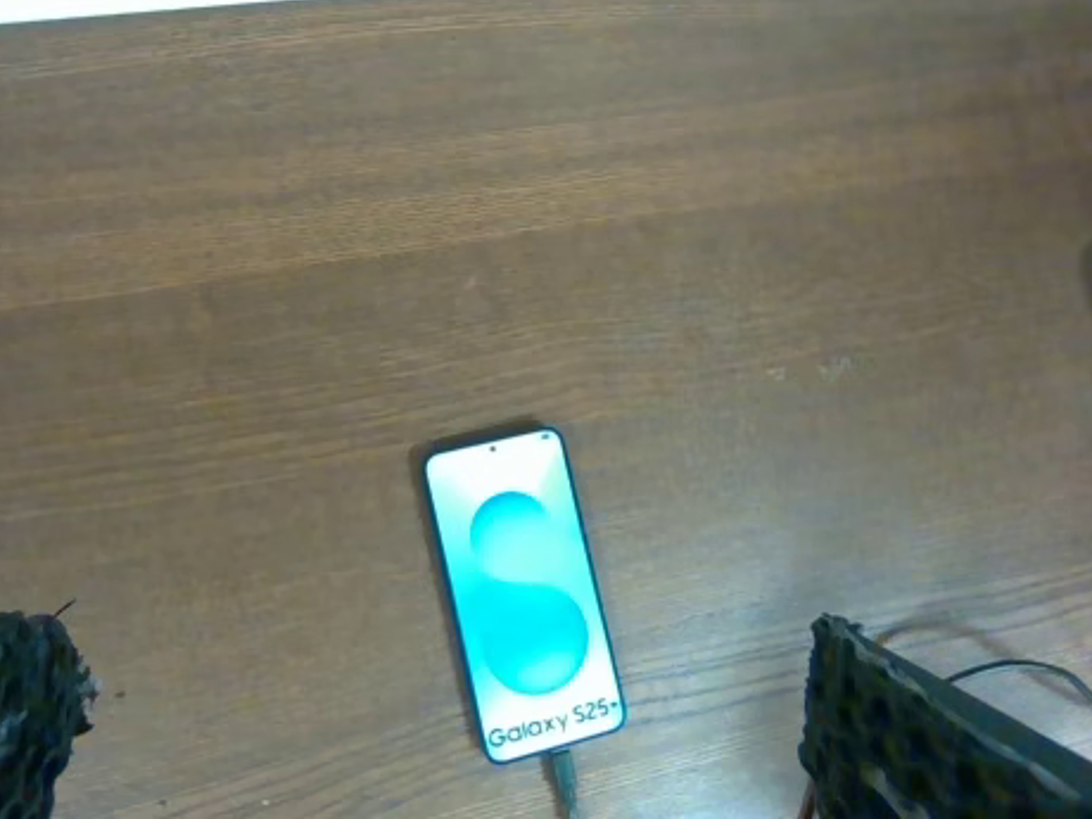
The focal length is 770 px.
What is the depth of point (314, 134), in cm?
40.9
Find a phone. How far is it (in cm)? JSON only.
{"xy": [542, 675], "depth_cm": 38.6}
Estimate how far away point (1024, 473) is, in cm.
45.8
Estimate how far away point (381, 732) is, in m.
0.378
